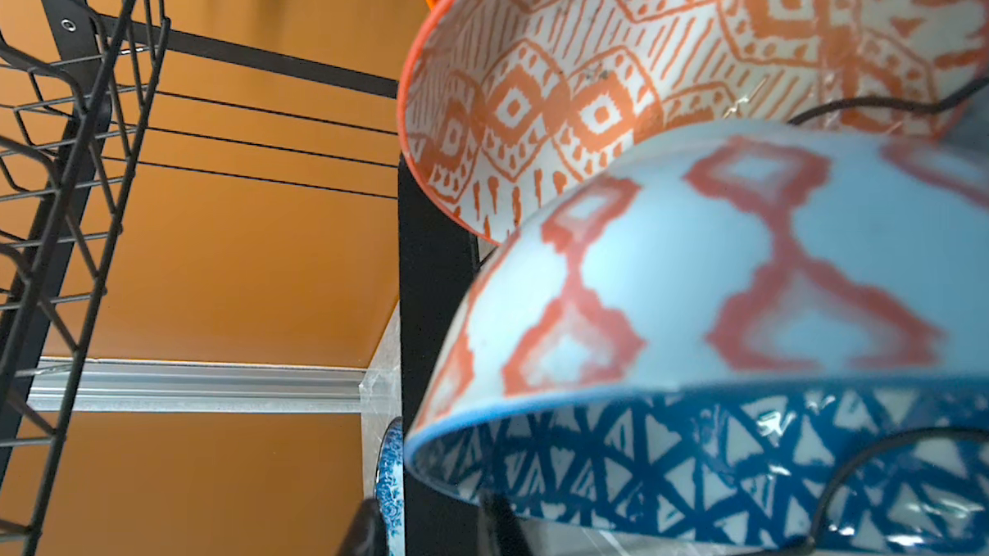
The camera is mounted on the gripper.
Which vertical image direction should the gripper follow to keep its distance from the blue triangle bowl @ (812,286)?
Down
to line up with the orange-white bowl @ (683,15), should the gripper go left or right?
Right
Measured from the camera, is the orange-white bowl @ (683,15) closer or farther than the blue triangle bowl @ (812,286)?
Farther
In this photo, which way must the blue triangle bowl @ (812,286) travel vertically to reach the orange-white bowl @ (683,15): up or down?
Up
Could you check whether the gripper is right or left of the blue triangle bowl @ (812,286) in this image?
Left
